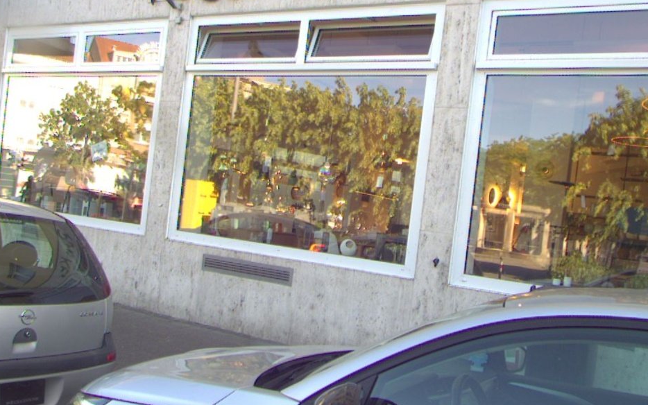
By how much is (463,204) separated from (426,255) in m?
0.58

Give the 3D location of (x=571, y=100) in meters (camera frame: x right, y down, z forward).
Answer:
(4.05, -1.60, 11.26)

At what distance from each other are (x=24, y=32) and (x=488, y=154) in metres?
7.07

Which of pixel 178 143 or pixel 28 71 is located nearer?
pixel 178 143

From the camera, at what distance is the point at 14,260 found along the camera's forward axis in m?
3.73

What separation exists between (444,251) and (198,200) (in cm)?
351

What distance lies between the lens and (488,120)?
668 centimetres

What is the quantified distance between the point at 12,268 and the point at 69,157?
6.64m

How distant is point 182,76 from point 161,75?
0.39 metres

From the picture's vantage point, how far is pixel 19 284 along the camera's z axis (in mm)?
3605

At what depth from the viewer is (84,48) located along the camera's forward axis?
30.5 feet

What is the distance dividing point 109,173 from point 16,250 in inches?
216

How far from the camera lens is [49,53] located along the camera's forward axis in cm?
1089

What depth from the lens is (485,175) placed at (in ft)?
21.2

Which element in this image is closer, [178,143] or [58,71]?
[178,143]

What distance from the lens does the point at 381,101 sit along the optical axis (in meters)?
12.5

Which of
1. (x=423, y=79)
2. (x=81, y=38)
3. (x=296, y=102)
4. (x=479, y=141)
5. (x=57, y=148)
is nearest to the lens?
(x=479, y=141)

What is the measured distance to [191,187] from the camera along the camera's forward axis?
8471 mm

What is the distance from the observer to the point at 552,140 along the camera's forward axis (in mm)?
11315

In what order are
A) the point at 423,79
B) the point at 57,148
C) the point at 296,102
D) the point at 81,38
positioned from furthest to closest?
the point at 296,102
the point at 57,148
the point at 81,38
the point at 423,79

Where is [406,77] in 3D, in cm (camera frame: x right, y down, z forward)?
(82, -119, 682)

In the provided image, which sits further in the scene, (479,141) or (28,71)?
(28,71)

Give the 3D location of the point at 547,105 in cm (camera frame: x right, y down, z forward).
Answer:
(372, -154, 1144)
